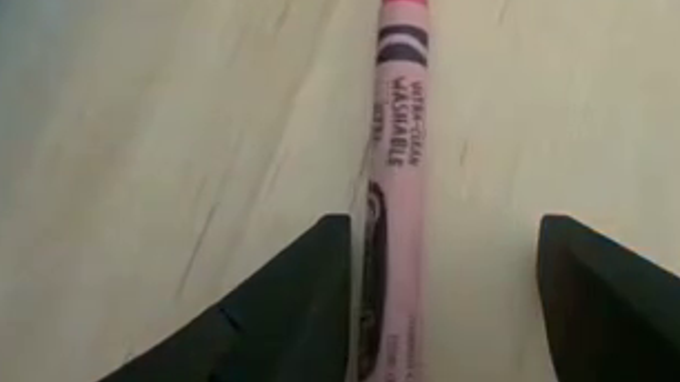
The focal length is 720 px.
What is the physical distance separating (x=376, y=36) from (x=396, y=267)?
4.1cm

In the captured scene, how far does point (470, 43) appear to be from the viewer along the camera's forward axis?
0.396 ft

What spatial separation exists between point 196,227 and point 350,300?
2.8 cm

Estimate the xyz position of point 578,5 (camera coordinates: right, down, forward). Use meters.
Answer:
(0.042, -0.032, 0.122)

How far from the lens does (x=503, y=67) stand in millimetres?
120

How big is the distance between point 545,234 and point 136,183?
0.064 m

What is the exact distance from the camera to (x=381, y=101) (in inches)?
4.42

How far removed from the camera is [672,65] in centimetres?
11.9

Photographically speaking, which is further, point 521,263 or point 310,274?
point 521,263

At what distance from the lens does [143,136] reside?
119mm

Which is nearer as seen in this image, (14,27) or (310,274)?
(310,274)

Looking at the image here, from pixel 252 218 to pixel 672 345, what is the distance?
6.6cm

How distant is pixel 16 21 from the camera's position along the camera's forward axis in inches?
4.91

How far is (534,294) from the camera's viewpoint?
0.110 m

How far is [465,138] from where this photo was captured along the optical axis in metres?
0.117

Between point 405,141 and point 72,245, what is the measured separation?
0.176ft

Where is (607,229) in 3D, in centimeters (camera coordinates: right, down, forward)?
(4.2, 0.6, 11.2)

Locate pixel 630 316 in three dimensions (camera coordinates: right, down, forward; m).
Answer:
(0.031, 0.013, 0.076)

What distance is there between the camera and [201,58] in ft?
0.399

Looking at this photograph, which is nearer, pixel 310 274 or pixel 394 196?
pixel 310 274
